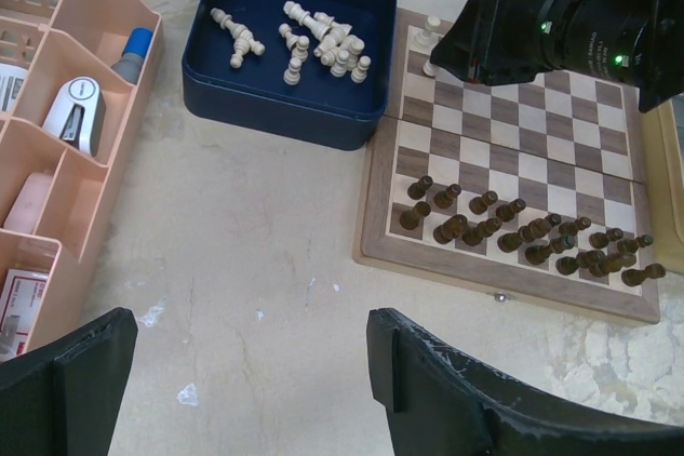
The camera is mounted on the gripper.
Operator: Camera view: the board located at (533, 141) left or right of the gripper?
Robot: Right.
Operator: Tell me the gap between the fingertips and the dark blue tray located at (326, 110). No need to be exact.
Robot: 12 inches.
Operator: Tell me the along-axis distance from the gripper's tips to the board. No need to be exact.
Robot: 12 inches.
